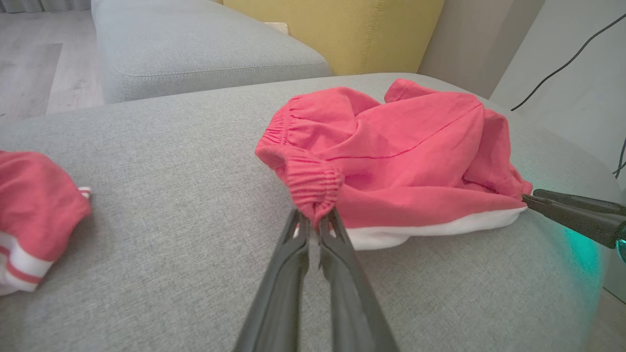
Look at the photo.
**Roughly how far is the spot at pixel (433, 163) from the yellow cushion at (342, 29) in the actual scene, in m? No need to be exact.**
0.66 m

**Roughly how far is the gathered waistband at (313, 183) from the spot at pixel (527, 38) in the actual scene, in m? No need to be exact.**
1.12 m

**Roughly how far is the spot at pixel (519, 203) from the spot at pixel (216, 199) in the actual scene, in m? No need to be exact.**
0.25 m

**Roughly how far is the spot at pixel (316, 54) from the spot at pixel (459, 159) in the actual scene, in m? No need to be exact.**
0.66 m

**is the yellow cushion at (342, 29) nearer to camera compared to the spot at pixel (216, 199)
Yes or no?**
No

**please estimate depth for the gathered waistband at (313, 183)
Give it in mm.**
101 mm

